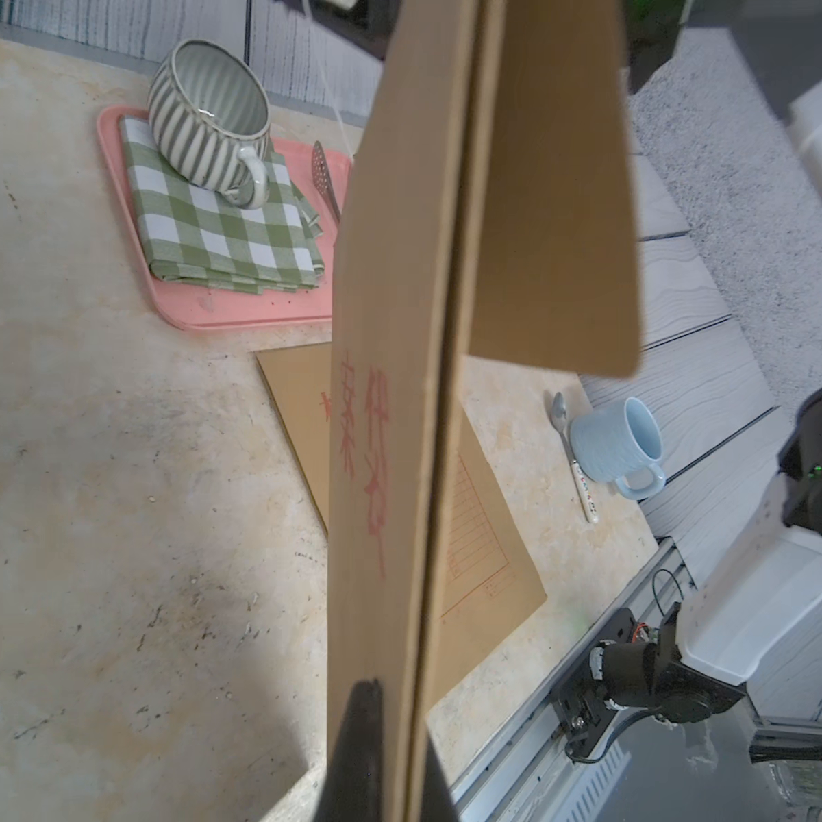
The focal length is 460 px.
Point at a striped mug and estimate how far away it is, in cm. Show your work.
Location: (200, 112)
Opposite edges: (150, 123), (270, 123)
Span in the image = 270 - 150 = 120 px
Actual span ≈ 10.2 cm
Distance = focal length · actual span / span in the image = 460 · 10.2 / 120 = 39.1 cm
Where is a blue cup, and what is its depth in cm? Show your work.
Location: (616, 440)
Opposite edges: (602, 405), (640, 499)
Span in the image = √((640 - 602)² + (499 - 405)²) = 101 px
Actual span ≈ 15.0 cm
Distance = focal length · actual span / span in the image = 460 · 15.0 / 101 = 68.3 cm
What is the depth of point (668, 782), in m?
0.548
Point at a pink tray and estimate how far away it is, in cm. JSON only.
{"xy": [191, 306], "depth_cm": 39.9}
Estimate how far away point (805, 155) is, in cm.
19.6
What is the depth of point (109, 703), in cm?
28.2
